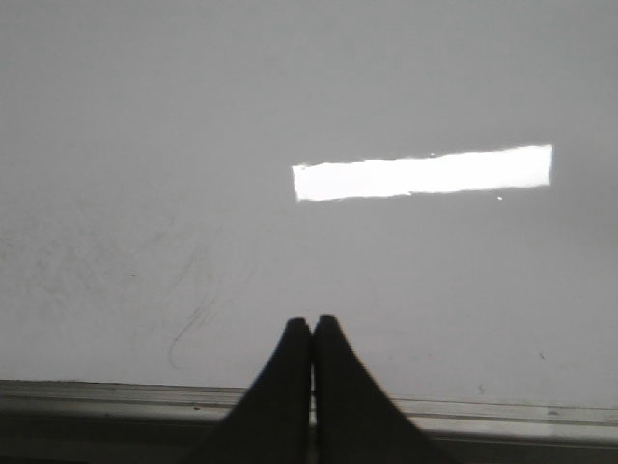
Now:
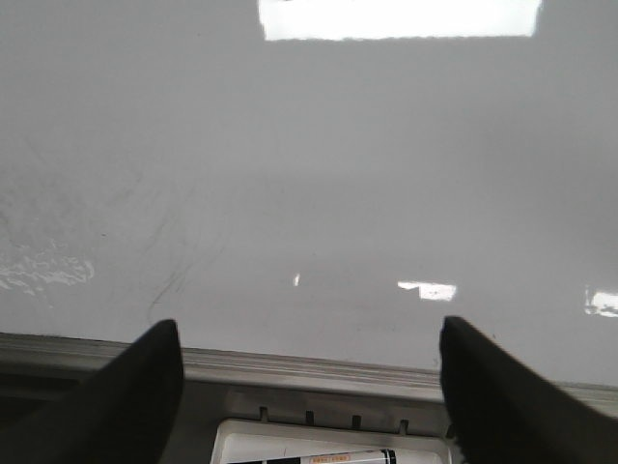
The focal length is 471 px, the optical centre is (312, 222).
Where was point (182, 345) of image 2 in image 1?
[203, 384]
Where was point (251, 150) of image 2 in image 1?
[276, 189]
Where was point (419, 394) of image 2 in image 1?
[466, 426]
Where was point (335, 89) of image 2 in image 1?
[352, 133]
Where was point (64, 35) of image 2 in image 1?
[118, 112]
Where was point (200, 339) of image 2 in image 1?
[221, 377]
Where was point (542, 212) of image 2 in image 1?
[567, 223]
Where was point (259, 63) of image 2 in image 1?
[284, 119]
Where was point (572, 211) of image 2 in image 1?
[598, 220]
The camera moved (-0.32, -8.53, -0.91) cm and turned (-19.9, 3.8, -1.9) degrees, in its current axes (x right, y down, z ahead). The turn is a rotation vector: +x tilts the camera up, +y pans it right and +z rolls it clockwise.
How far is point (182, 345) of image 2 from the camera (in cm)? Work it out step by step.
In image 1: (203, 384)
Lens distortion: small
With the camera's turn undone = (203, 384) rotated by (19.9, -3.8, 1.9) degrees = (174, 212)
Shift in y = 212 - 345 = -133 px
Pixels from centre = 212 - 222 = -10 px
Depth = (focal length * move down - pixels from centre * move ahead) / shift = (471 * (-8.53) - (-10) * (-0.91)) / (-133) = (-4017.63 - 9.1) / (-133) = -4026.73 / (-133) = 30.3 cm
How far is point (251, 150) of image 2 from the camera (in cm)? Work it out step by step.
In image 1: (276, 189)
Lens distortion: small
With the camera's turn undone = (276, 189) rotated by (19.9, -3.8, 1.9) degrees = (243, 10)
Shift in y = 10 - 150 = -140 px
Pixels from centre = 10 - 222 = -212 px
Depth = (focal length * move down - pixels from centre * move ahead) / shift = (471 * (-8.53) - (-212) * (-0.91)) / (-140) = (-4017.63 - 192.92) / (-140) = -4210.55 / (-140) = 30.1 cm
